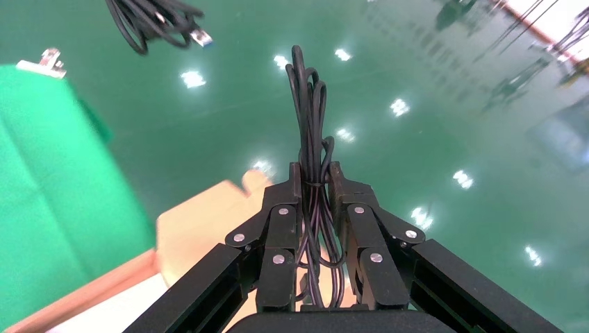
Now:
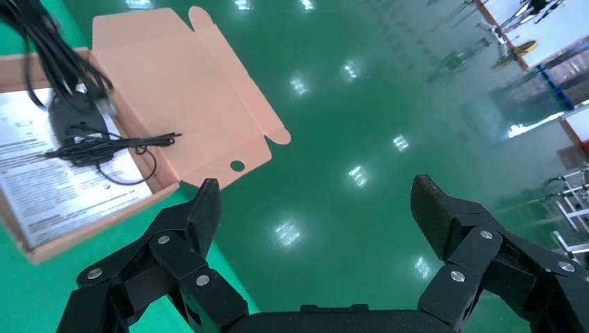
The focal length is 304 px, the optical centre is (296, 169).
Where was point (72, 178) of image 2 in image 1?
out of view
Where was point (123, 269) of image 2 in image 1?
on the gripper
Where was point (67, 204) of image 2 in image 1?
out of view
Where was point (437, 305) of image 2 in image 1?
on the gripper
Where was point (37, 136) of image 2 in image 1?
out of view
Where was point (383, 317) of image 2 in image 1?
on the gripper
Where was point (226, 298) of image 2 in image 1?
on the gripper
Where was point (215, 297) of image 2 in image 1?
on the gripper
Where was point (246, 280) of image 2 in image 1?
out of view
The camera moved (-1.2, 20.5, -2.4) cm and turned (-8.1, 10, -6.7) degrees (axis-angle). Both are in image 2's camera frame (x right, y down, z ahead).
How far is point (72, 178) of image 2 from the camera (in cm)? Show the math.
Same point in image 1: out of view, so can't triangulate
Depth ≈ 39.5 cm
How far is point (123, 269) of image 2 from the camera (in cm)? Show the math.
Same point in image 1: it moves with the camera, so can't triangulate
Depth ≈ 8.9 cm
